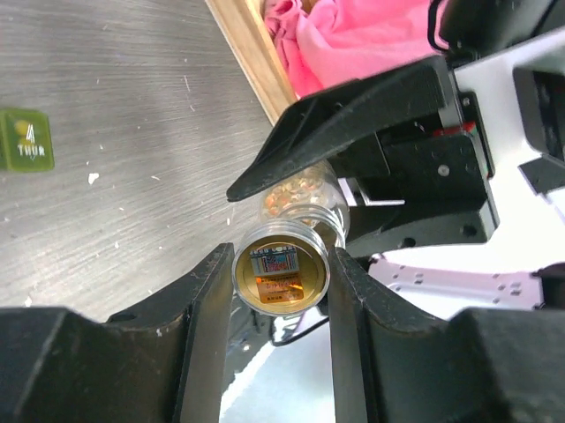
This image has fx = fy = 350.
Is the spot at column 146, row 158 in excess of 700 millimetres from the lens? nope
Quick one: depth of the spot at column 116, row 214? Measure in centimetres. 30.6 centimetres
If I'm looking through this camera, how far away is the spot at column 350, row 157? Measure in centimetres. 21.7 centimetres
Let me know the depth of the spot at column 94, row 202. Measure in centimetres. 28.8 centimetres
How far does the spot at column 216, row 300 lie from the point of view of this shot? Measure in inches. 4.0 inches
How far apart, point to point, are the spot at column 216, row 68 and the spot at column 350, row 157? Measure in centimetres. 27.4 centimetres
